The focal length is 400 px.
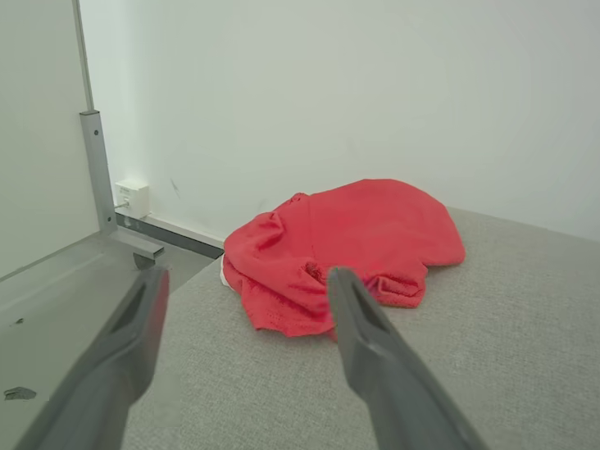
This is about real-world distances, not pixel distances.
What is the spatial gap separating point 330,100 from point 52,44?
23.07 inches

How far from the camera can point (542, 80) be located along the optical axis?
0.659 m

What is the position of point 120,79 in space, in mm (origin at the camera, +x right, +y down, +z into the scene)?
(-454, -373, 985)

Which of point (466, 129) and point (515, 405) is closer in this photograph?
point (515, 405)

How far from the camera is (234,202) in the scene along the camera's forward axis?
0.961 m

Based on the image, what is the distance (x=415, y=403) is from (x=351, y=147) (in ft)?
2.495

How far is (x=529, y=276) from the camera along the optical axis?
39.8 cm

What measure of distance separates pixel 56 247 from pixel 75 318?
0.193m

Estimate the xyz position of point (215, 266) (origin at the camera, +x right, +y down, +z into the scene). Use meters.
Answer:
(-0.090, 0.044, 0.418)

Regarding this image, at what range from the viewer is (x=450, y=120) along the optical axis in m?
0.723

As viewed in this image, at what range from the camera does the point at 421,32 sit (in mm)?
701

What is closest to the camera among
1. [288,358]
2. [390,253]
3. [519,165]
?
[288,358]

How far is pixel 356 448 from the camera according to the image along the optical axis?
0.239 meters

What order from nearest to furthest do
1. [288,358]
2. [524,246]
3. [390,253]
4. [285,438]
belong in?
[285,438], [288,358], [390,253], [524,246]

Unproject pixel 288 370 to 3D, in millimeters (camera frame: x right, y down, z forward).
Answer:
(-8, 107, 283)

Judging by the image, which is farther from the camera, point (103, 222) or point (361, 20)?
point (103, 222)

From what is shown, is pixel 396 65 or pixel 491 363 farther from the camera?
pixel 396 65

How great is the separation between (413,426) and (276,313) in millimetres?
247

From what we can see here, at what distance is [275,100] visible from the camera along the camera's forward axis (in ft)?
2.743

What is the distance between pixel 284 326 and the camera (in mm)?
302

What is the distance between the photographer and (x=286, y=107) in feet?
2.728

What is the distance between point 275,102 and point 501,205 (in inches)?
17.98

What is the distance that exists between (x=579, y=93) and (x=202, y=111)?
2.247ft
